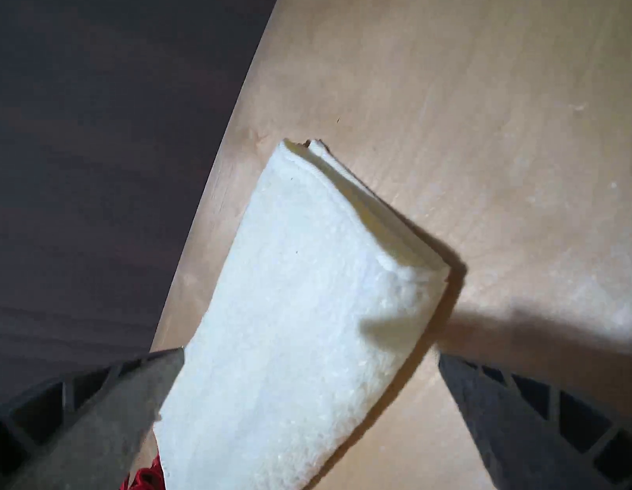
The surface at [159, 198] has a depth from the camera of 988 mm.
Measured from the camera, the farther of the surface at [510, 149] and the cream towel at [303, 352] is the cream towel at [303, 352].
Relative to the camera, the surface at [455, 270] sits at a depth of 159 mm.
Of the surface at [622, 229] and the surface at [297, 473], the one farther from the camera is the surface at [297, 473].
